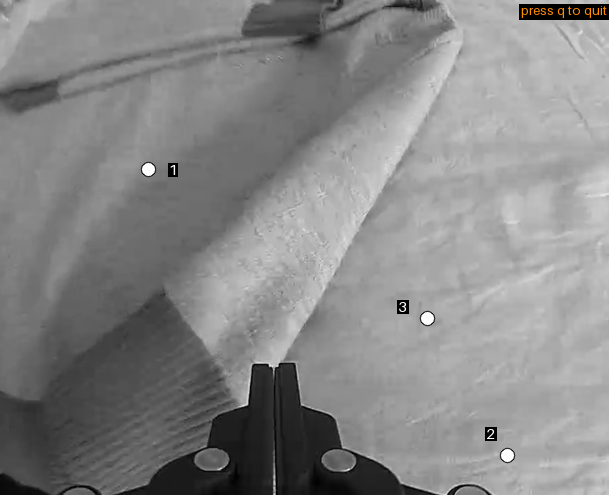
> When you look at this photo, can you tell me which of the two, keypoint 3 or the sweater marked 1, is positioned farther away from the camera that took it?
the sweater marked 1
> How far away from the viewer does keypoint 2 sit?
15.3 cm
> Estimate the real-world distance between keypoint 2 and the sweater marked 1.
25.8 cm
